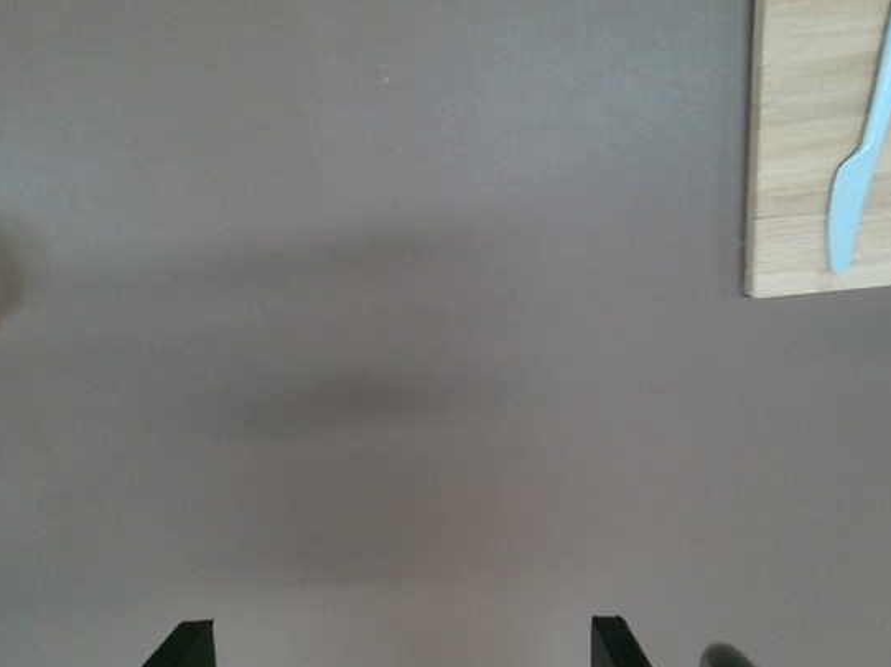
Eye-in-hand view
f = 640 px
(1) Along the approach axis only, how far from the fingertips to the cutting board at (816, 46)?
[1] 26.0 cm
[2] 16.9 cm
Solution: 1
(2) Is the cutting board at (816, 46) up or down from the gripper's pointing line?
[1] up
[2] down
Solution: 1
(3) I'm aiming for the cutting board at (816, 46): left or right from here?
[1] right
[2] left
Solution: 1
